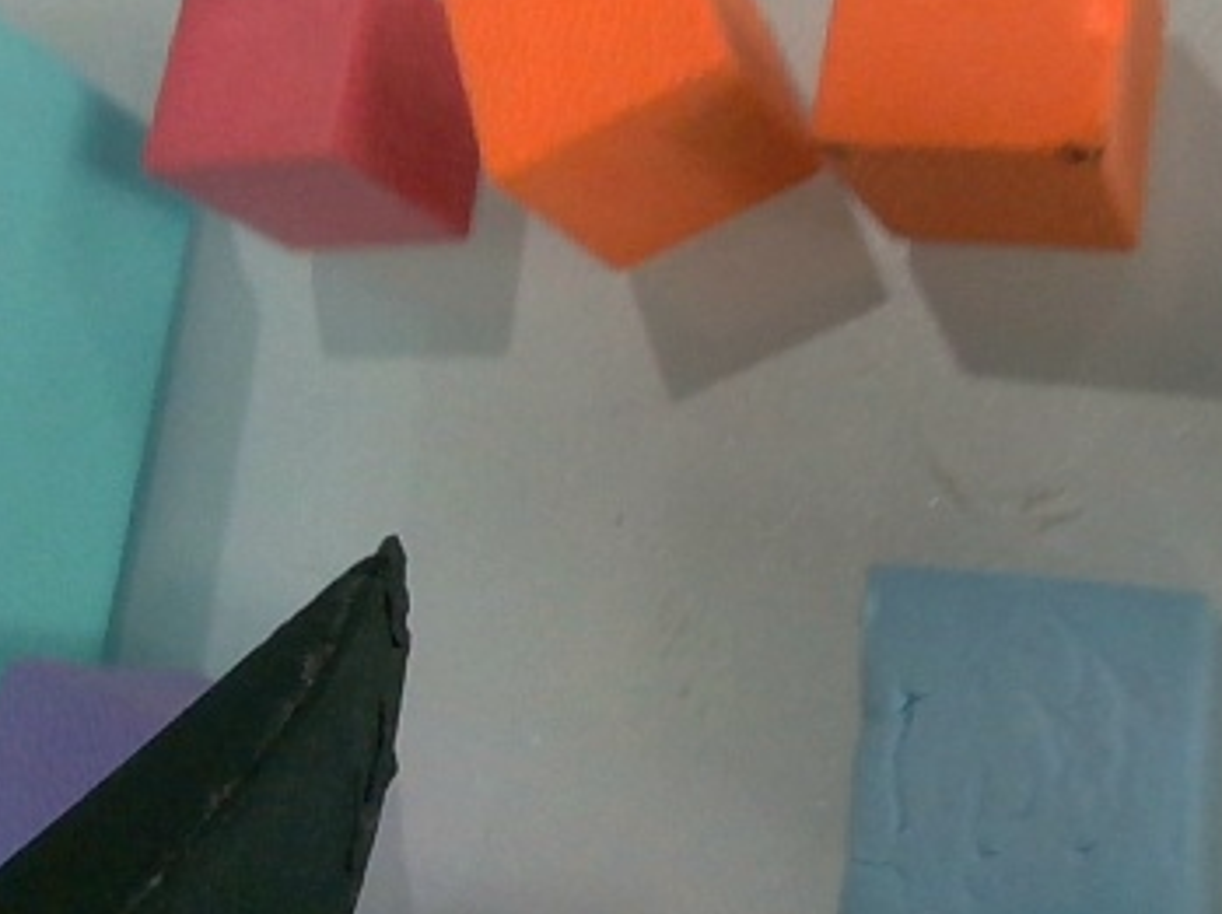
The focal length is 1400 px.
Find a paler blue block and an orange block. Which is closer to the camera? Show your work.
Paler blue block: pixel (1034, 789), depth ≈ 22.6 cm
Orange block: pixel (639, 113), depth ≈ 30.1 cm
Compare the depths: 22.6 < 30.1
Closer: paler blue block
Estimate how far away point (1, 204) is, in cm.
34.8
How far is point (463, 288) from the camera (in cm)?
37.7
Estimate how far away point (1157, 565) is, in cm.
29.4
